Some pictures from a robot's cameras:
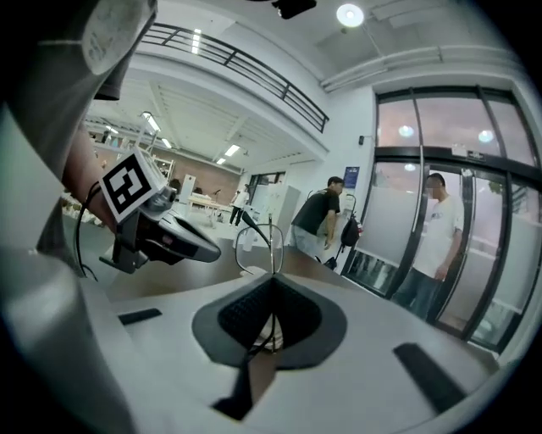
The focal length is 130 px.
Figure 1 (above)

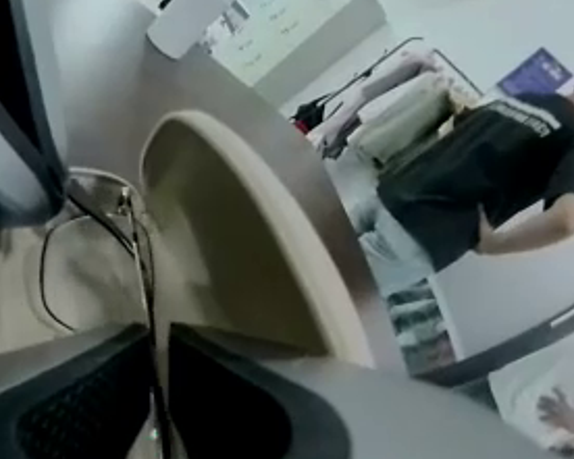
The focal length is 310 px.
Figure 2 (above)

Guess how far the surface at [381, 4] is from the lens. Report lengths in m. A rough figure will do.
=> 2.6 m.
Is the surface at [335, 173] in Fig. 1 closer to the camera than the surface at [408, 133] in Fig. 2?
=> No.
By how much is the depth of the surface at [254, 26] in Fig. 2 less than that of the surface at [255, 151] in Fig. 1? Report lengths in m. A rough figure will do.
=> 1.4 m.
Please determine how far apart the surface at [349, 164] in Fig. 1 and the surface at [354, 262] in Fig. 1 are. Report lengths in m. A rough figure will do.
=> 1.9 m.
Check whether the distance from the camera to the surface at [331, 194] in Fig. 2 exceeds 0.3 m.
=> Yes.
